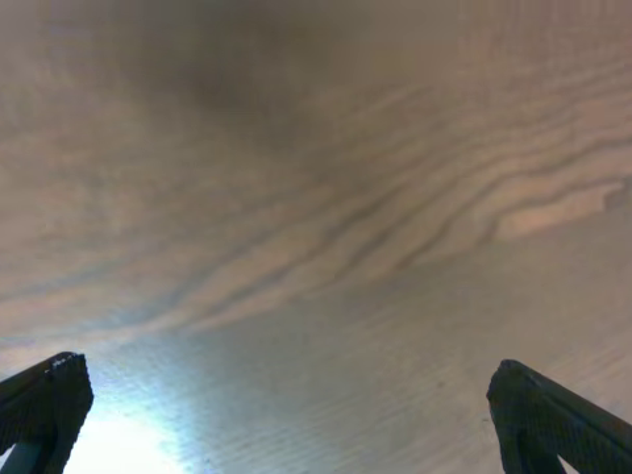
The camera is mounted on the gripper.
Prompt: The spot at pixel (520, 170) from the spot at pixel (124, 411), distance?
1: 233.4 cm
2: 119.2 cm
3: 31.1 cm
4: 60.9 cm
Response: 3

Prompt: Depth estimate for the spot at pixel (166, 382), please.
1: 41.0 cm
2: 15.4 cm
3: 25.1 cm
Response: 3

Prompt: How far back from the lens is the spot at pixel (520, 170)?
1: 21.5 cm
2: 32.0 cm
Response: 2

